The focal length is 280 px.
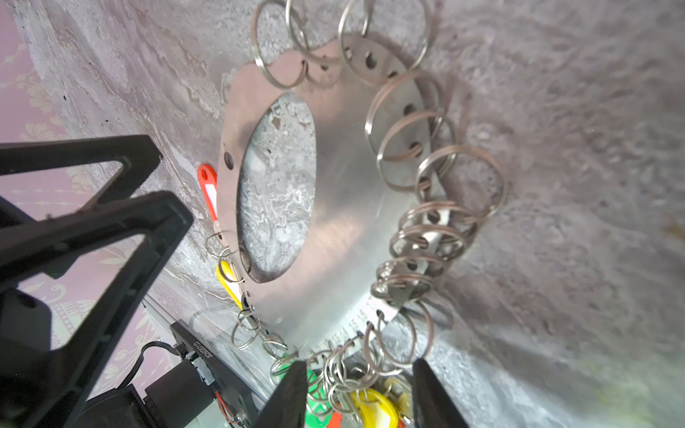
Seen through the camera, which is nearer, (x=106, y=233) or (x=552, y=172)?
(x=552, y=172)

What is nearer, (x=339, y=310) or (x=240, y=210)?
(x=339, y=310)

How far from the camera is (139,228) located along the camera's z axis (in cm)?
9.6

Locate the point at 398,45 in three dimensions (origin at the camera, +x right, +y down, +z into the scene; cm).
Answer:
(1.6, -4.4, 7.6)

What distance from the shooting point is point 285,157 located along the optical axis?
12.5cm

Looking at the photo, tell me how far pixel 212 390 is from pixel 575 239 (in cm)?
41.2

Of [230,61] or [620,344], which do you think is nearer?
[620,344]

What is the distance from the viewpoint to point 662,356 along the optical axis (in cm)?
6.0

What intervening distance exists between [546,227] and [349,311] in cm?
8.5

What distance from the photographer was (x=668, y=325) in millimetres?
58

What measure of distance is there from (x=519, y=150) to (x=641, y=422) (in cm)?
7.5

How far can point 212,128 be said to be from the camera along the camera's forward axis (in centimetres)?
15.6

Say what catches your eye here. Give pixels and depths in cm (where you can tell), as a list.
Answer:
- keys (372, 419): 13.4 cm
- keyring (345, 217)

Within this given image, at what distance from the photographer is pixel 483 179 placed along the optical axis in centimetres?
7.3

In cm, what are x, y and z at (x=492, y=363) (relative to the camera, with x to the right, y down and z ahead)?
(5.2, 4.8, 9.1)

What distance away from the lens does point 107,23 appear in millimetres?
196

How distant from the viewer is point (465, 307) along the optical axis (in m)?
0.091

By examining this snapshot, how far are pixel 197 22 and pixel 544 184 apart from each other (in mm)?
153
